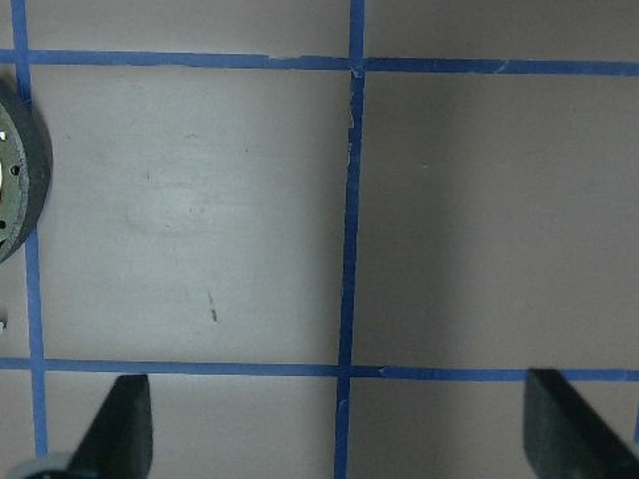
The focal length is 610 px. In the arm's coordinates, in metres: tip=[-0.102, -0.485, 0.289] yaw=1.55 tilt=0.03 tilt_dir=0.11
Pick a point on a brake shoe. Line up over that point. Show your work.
Brake shoe: at (7, 177)
Where the gripper would land: (304, 187)
Offset right in the image ≈ -0.211 m
Offset up in the image ≈ 0.015 m
Image right, in the arm's axes = (cos(yaw), sin(yaw)) = (cos(1.55), sin(1.55)) = (0.021, 1.000)
Image up, in the arm's axes = (-sin(yaw), cos(yaw)) = (-1.000, 0.021)
Move = offset right × image right + offset up × image up = -0.211 × (0.021, 1.000) + 0.015 × (-1.000, 0.021) = (-0.019, -0.211) m
New position = tip + move = (-0.102, -0.485) + (-0.019, -0.211) = (-0.121, -0.696) m
Distance to move = √((-0.019)² + (-0.211)²) = 0.212 m
Already lined up (within 0.02 m)? 0.212 ≥ 0.02, so no
